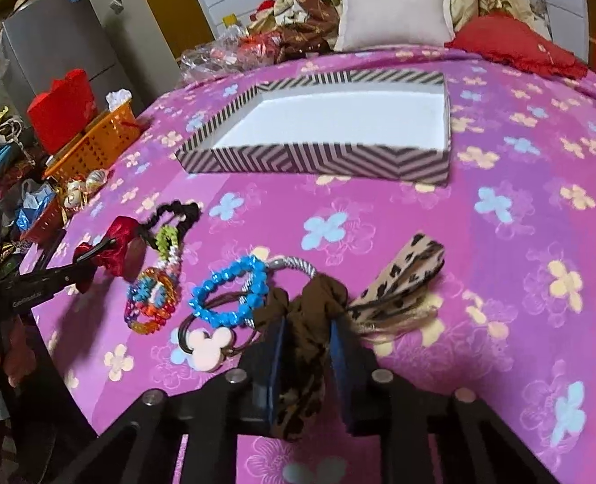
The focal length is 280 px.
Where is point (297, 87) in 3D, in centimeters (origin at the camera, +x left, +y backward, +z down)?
(0.2, -40.9, -26.2)

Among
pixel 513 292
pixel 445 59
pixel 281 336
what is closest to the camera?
pixel 281 336

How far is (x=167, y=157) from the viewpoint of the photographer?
0.439 meters

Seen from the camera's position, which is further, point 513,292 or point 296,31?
point 296,31

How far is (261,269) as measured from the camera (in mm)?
187

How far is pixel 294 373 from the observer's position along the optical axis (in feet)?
0.368

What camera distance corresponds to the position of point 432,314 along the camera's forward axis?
0.143 metres

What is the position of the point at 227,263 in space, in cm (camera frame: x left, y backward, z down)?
(5.9, -22.2, 1.8)

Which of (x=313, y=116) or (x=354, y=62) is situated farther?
(x=354, y=62)

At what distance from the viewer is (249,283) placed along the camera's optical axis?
0.638 ft

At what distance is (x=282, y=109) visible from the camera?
40.2 centimetres

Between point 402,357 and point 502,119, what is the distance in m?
0.324

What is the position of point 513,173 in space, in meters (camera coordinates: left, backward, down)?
(-0.203, -0.193, -0.067)

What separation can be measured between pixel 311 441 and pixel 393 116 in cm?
34.0

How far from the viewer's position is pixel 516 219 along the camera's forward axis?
0.164 meters

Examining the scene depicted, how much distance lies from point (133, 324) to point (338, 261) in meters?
0.184

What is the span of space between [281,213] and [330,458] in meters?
0.195

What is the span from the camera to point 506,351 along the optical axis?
0.371 ft

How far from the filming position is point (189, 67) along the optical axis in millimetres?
818

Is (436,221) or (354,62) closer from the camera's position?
(436,221)

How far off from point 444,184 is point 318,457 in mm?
223

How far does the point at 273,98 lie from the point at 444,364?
47.8 cm

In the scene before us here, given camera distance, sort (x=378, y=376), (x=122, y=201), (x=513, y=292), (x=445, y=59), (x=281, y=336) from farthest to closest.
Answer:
(x=445, y=59) > (x=122, y=201) > (x=513, y=292) > (x=281, y=336) > (x=378, y=376)
